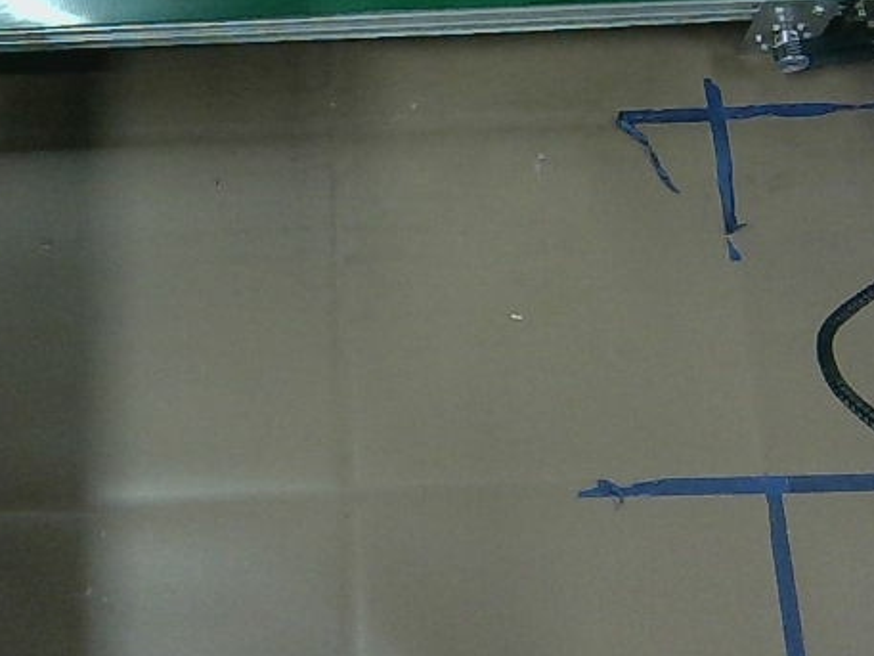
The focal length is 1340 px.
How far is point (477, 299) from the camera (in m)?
0.83
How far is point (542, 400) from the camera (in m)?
0.80
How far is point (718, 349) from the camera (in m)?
0.81
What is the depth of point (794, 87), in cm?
87.6
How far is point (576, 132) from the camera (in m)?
0.88
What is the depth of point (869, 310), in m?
0.81
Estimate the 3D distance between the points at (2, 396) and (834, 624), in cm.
50.1
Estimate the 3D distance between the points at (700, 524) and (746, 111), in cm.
26.9
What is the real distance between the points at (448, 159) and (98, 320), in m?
0.25
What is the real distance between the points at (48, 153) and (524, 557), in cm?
39.7
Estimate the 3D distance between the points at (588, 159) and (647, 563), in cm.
25.3
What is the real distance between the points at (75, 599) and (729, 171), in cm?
48.3
